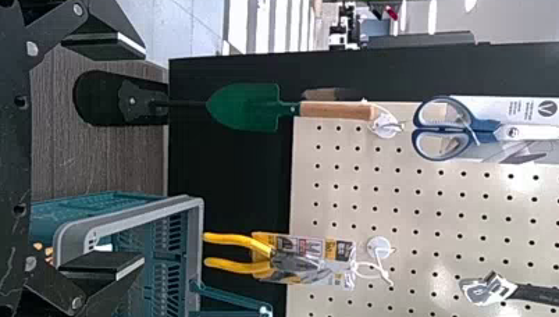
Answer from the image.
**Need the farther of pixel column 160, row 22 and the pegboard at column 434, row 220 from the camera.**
Pixel column 160, row 22

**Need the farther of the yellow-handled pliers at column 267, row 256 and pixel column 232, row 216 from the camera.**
Pixel column 232, row 216

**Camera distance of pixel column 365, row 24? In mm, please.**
3272 millimeters

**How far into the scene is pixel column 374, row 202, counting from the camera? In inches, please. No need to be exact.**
17 inches

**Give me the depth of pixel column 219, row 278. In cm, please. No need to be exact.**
55 centimeters

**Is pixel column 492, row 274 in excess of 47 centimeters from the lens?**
No

